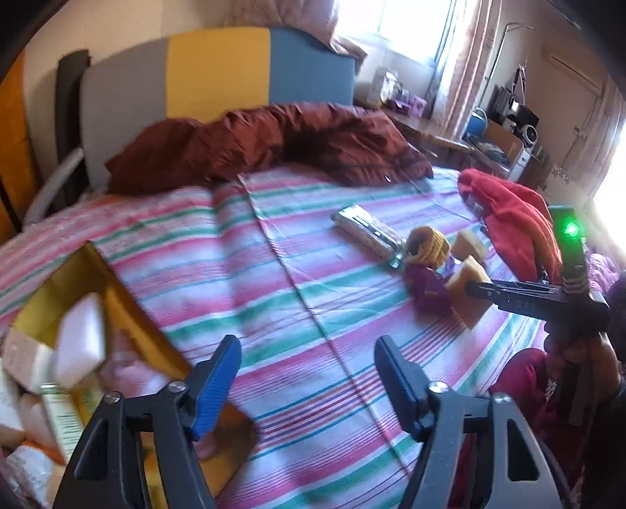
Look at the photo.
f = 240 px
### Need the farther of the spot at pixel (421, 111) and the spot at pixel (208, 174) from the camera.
spot at pixel (421, 111)

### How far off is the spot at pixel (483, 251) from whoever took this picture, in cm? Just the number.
32.5

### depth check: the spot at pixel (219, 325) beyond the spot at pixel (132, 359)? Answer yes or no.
Yes.

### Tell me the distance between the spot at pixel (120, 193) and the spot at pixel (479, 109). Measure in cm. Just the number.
232.7

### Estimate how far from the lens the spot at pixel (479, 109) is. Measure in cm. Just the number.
125.3

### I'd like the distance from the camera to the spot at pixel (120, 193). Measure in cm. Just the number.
30.9

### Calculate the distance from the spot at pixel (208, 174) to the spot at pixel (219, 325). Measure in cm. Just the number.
23.5

